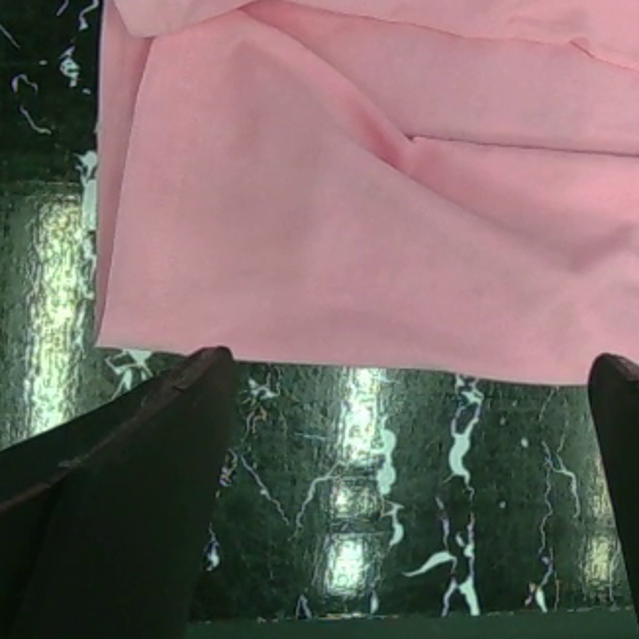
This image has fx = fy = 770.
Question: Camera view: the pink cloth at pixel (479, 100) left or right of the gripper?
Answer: right

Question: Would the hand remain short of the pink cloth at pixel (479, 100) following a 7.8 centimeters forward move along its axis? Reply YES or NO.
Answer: YES

